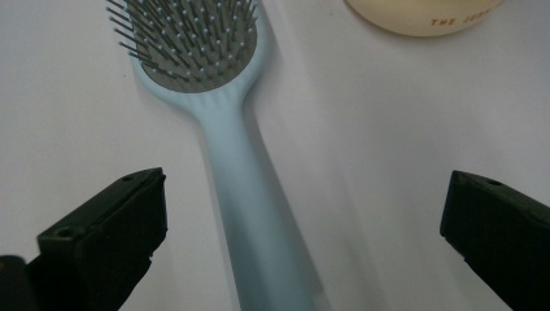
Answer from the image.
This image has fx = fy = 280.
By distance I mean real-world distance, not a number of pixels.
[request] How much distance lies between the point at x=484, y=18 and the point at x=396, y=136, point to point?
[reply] Around 3.7 inches.
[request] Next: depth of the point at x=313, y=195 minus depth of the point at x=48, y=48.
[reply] Around -0.9 inches.
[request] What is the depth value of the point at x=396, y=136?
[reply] Around 5.9 inches.
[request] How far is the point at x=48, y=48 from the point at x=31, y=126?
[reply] Around 1.9 inches.
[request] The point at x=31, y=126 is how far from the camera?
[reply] Around 6.1 inches.
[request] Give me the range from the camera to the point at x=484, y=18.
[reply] Around 6.5 inches.
